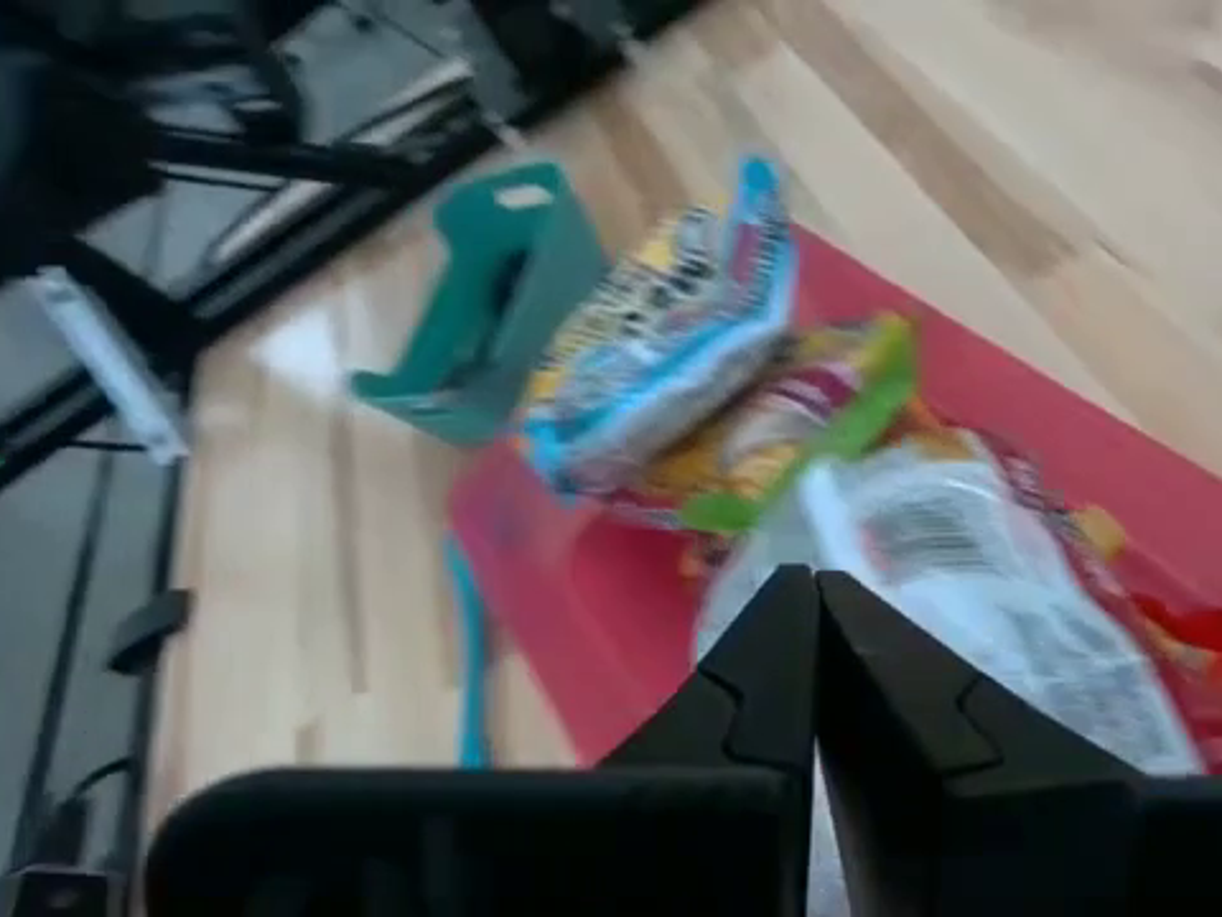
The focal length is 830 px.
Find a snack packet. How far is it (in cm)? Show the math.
Location: (663, 345)
Endpoints: (530, 457), (790, 229)
Size in pixels = √((790 − 530)² + (457 − 229)²) = 346 px
Real size ≈ 11.0 cm
Distance = focal length × real size ÷ size in pixels = 830 × 11.0 ÷ 346 = 26.4 cm
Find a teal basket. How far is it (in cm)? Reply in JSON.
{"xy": [525, 202], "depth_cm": 48.4}
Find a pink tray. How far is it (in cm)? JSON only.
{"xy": [594, 602], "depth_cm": 36.3}
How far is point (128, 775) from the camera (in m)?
0.439
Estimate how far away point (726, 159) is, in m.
0.489
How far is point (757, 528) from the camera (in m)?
0.230
